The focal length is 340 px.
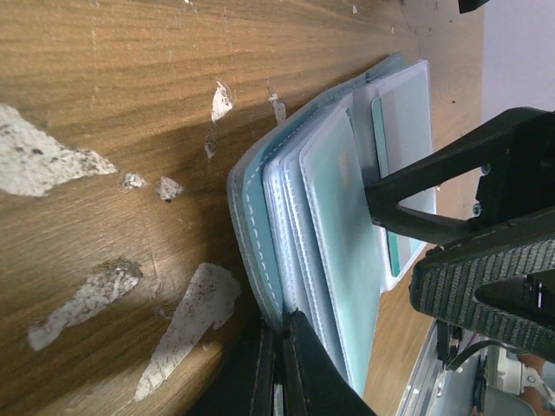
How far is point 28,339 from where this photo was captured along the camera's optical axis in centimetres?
5.2

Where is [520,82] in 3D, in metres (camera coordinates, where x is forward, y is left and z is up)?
(0.533, -0.387, 0.204)

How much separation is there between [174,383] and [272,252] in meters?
0.036

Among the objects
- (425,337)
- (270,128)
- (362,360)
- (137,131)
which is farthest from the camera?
(425,337)

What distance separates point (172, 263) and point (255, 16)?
67mm

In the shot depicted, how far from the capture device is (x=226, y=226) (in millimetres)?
86

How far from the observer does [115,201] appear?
0.062 metres

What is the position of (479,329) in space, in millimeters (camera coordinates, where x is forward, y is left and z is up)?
(89, -54, -31)

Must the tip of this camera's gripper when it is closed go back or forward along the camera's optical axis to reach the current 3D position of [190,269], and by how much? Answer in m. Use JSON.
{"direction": "back", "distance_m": 0.018}

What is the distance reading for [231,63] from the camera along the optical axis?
8.3 centimetres

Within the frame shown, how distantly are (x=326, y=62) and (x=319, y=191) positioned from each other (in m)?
0.061

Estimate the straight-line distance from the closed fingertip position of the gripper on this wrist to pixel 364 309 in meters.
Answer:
0.043

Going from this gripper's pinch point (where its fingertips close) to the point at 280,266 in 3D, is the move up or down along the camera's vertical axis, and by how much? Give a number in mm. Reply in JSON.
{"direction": "up", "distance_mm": 21}

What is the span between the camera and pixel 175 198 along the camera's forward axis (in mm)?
72

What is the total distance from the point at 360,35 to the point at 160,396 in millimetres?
148

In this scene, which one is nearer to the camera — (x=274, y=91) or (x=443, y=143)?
(x=274, y=91)

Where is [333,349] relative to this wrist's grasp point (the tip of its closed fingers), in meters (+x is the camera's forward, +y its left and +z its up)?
(0.006, -0.016, -0.007)

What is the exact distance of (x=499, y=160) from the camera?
0.445ft

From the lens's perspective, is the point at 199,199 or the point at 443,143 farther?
the point at 443,143

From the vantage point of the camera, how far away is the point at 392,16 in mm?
174

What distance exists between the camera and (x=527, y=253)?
7.8 centimetres

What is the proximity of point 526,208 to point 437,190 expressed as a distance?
0.156 metres

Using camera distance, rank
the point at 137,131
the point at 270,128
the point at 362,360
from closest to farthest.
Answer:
1. the point at 137,131
2. the point at 270,128
3. the point at 362,360

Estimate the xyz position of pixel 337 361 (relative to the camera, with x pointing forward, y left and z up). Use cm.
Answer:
(10.4, -1.9, -4.6)

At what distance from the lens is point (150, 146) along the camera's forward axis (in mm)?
67

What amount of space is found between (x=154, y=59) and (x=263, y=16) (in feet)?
0.130
